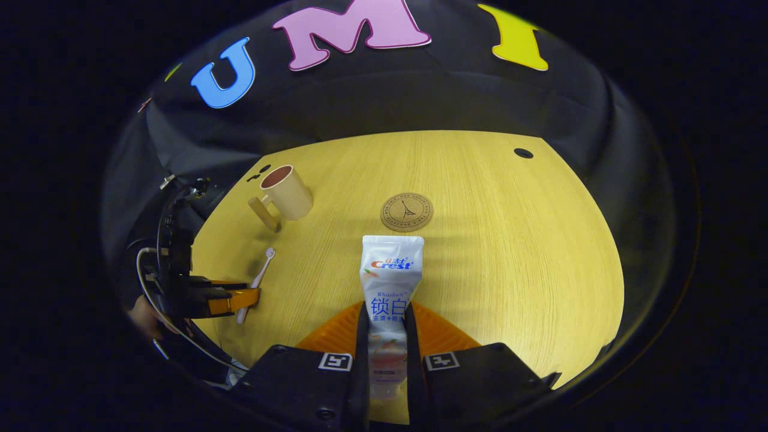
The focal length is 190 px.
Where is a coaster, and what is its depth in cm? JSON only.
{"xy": [406, 210], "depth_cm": 34.4}
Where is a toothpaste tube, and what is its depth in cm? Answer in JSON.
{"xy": [390, 263], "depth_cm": 14.2}
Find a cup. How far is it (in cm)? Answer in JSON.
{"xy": [286, 192], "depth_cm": 32.6}
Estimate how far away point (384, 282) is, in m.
0.134
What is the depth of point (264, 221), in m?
0.316
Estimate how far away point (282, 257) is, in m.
0.318
